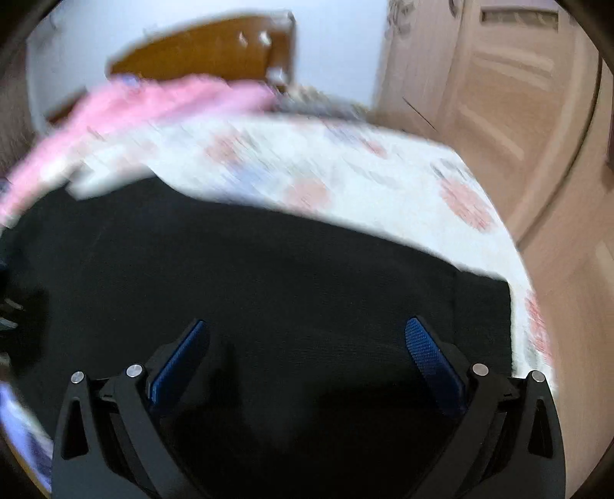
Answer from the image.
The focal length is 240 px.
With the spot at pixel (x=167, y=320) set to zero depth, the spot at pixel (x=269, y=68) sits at 108 centimeters.
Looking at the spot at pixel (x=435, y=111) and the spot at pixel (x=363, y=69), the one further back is the spot at pixel (x=363, y=69).
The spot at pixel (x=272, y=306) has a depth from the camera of 13 centimeters.
